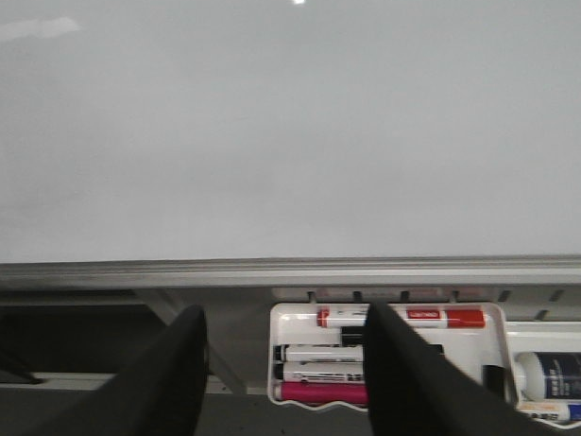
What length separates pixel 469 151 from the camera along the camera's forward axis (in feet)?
0.789

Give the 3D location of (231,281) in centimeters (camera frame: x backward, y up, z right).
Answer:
(-29.6, -4.0, -3.7)

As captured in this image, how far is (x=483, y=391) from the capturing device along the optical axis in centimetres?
7.6

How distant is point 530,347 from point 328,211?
10.80 inches

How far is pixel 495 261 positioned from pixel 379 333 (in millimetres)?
200

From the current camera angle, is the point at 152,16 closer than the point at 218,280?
Yes

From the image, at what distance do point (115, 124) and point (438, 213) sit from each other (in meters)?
0.188

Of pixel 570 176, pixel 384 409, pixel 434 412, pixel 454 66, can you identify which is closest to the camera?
pixel 434 412

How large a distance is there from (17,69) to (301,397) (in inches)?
12.25

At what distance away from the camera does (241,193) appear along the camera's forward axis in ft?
0.887

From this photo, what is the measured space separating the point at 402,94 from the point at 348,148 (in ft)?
0.128

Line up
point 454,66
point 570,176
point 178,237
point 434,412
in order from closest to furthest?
point 434,412
point 454,66
point 570,176
point 178,237

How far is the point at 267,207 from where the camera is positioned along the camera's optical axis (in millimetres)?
274

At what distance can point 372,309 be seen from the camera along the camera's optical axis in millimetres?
109

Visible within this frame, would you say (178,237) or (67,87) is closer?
(67,87)

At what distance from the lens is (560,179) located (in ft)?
0.798

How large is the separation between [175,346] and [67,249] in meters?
0.252

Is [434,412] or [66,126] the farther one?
[66,126]

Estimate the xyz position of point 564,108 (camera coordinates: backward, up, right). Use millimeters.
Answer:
(-223, 53, 131)

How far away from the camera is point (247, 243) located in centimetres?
28.9

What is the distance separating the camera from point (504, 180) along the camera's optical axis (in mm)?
247

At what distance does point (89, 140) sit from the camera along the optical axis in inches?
10.46

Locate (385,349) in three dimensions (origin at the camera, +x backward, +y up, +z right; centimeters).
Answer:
(-9.7, -2.7, 2.0)
